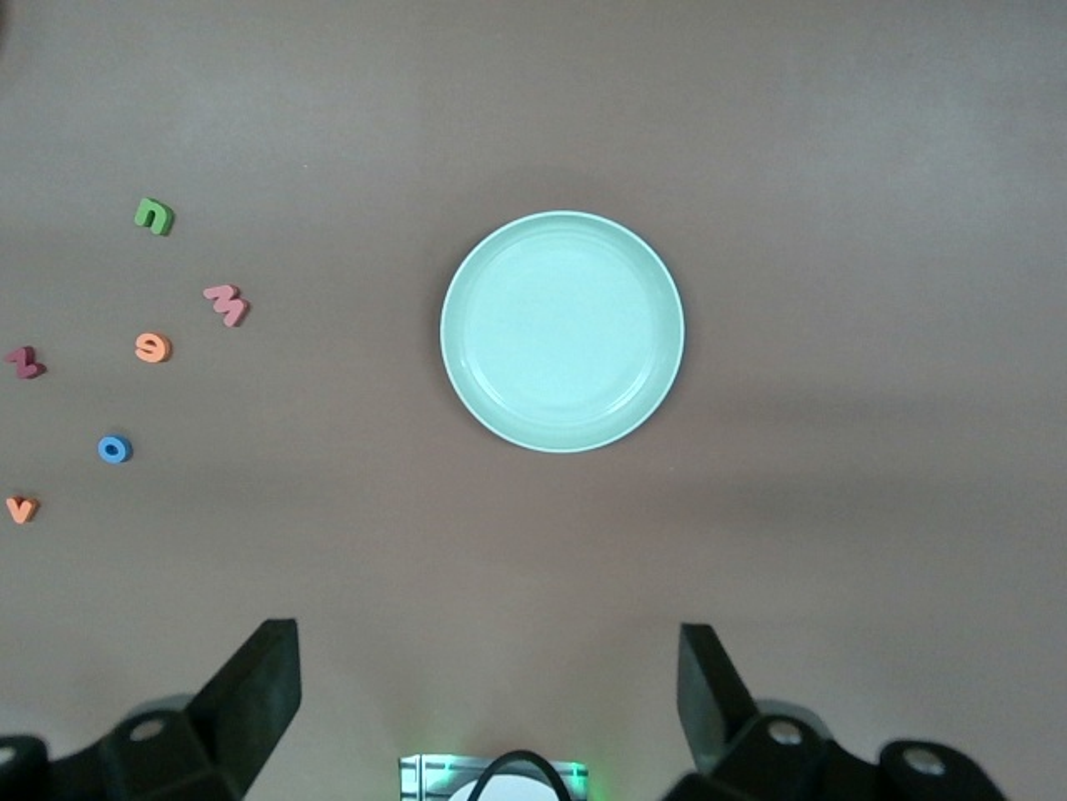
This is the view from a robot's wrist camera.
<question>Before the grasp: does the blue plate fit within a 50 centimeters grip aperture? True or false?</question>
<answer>true</answer>
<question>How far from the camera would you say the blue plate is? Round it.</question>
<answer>Roughly 54 centimeters from the viewpoint.</answer>
